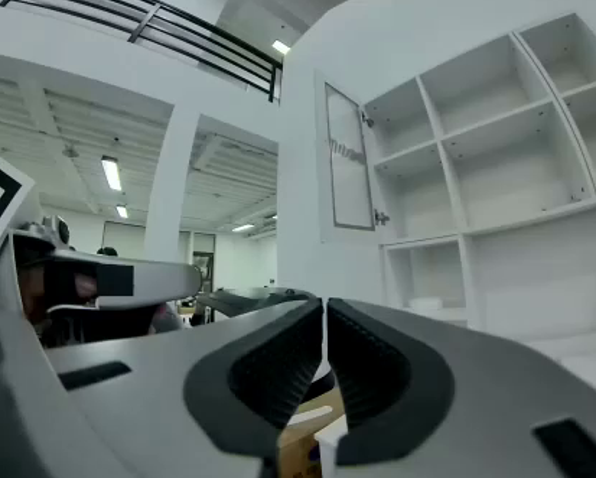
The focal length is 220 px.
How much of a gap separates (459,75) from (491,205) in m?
0.551

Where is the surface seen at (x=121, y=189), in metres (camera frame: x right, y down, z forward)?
(-3.287, -0.769, 3.475)

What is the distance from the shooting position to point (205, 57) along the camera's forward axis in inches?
76.69

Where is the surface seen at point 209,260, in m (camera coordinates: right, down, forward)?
(-2.475, 0.648, 6.110)

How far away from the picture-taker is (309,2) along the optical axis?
2.373 metres

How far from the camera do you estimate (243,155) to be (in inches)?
97.41

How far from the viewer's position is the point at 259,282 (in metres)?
6.075

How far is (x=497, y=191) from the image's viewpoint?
624 mm

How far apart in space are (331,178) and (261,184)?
2848 millimetres

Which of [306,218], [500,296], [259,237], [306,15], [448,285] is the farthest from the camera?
[259,237]

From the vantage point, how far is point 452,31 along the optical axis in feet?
2.179

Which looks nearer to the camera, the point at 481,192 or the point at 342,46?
the point at 481,192

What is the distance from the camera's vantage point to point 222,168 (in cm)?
280.6

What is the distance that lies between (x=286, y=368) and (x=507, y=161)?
1.001 meters

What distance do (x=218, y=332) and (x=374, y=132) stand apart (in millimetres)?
1008

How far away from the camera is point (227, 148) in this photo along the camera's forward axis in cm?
230.7

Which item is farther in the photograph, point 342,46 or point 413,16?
point 342,46

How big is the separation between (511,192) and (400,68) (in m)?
0.944

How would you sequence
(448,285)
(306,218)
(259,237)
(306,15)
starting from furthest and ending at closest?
(259,237)
(306,15)
(306,218)
(448,285)

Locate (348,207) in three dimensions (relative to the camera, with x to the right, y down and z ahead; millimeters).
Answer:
(159, -98, 669)

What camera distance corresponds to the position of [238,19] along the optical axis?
2484 mm

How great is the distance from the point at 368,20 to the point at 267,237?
514.0 cm
